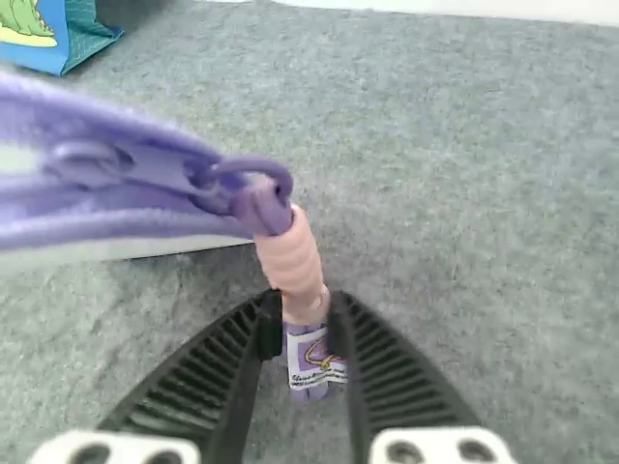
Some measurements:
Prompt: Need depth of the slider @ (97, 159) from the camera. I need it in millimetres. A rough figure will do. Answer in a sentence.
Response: Along the camera's viewing axis, the slider @ (97, 159) is 80 mm out.

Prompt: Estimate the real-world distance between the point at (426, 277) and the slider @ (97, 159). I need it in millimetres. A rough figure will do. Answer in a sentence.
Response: The straight-line distance between the point at (426, 277) and the slider @ (97, 159) is 180 mm.

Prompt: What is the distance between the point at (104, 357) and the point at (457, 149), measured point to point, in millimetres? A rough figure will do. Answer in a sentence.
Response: Measured point to point, the point at (104, 357) and the point at (457, 149) are 238 mm apart.

